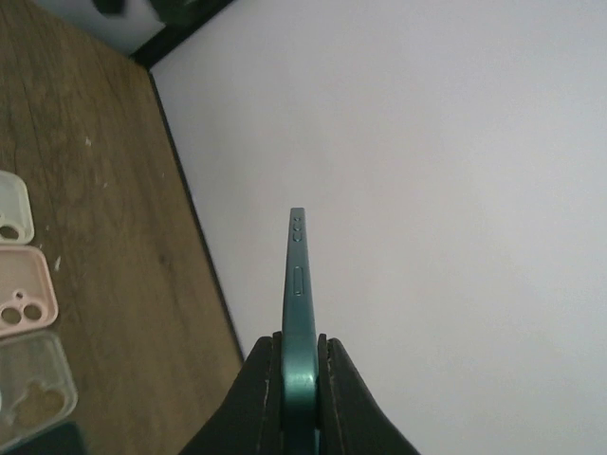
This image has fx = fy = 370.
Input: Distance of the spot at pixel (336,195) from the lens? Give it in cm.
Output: I'd say 54.9 centimeters.
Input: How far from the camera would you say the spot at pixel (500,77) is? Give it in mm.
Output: 467 millimeters or so.
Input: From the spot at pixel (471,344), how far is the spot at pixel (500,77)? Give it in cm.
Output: It's about 34.1 centimeters.
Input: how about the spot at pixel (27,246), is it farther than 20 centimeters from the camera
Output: yep
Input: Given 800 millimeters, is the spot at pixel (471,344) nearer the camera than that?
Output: yep
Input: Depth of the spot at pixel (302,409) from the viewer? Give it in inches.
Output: Estimated at 2.9 inches.
